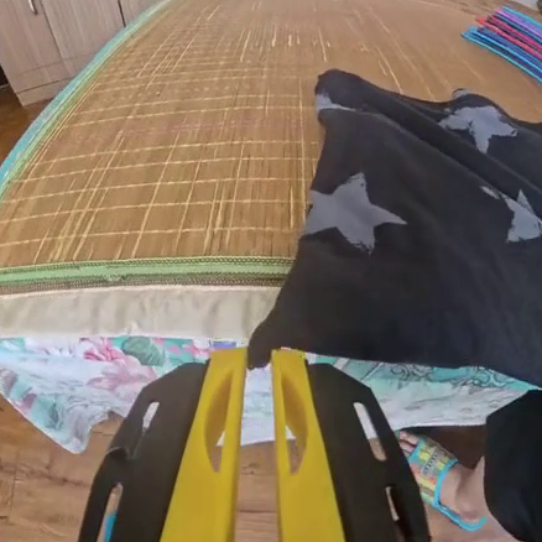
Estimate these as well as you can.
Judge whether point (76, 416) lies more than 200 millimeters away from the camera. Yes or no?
Yes
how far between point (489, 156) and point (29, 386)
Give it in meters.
Estimated: 0.528 meters.
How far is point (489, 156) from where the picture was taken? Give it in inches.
Roughly 11.5 inches.
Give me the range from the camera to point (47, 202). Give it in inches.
I'd estimate 11.4 inches.
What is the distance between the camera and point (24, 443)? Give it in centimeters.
Maybe 67.4 centimeters.
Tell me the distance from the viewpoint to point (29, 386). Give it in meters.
Roughly 0.318 meters from the viewpoint.
